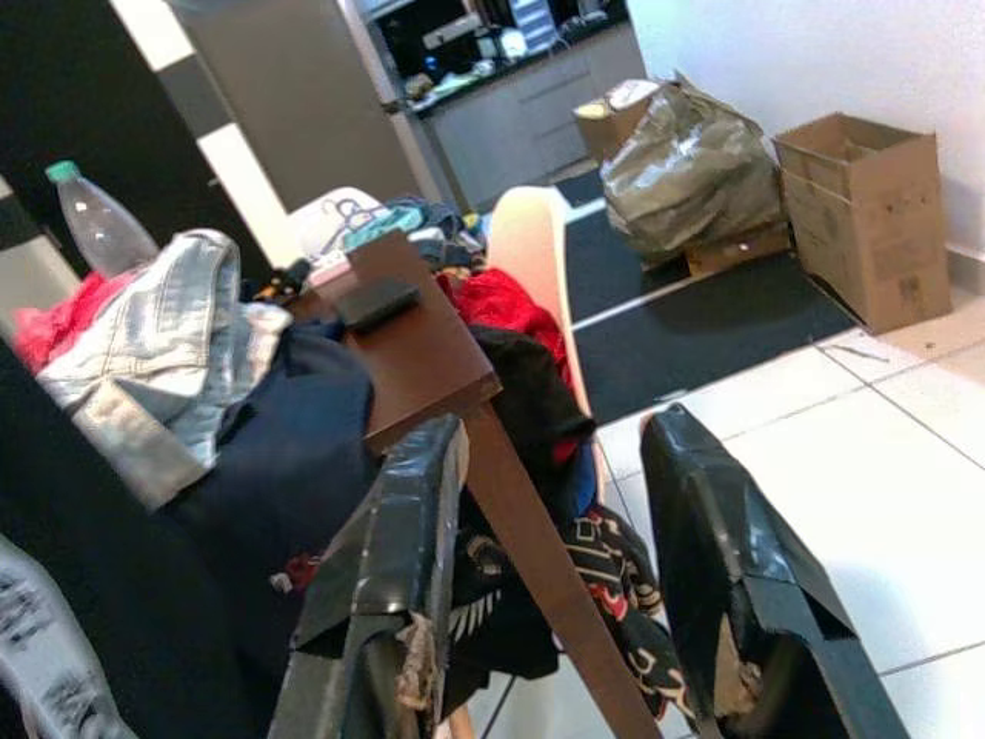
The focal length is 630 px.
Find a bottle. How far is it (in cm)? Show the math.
Location: (100, 225)
Opposite edges: (72, 236), (116, 200)
Span in pixels = sqrt((116 - 72)**2 + (236 - 200)**2) = 57 px
Real span ~ 7.4 cm
Depth = focal length * real span / span in pixels = 630 * 7.4 / 57 = 81.8 cm
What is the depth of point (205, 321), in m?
0.502
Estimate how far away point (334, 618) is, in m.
0.065
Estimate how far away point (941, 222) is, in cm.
117.8
